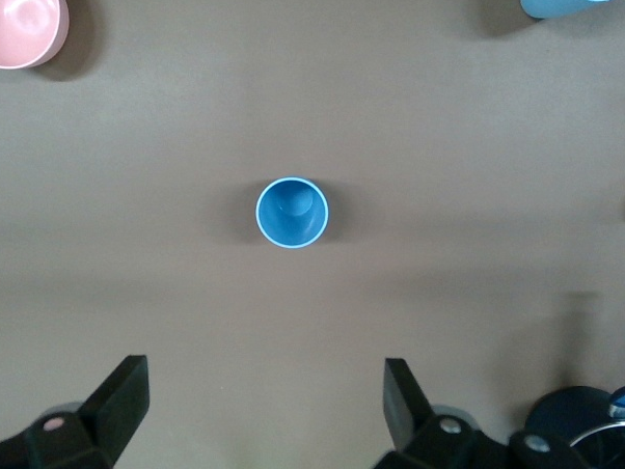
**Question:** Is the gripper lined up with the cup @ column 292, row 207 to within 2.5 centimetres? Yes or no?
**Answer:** no

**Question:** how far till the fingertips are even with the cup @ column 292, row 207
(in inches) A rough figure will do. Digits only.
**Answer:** 15

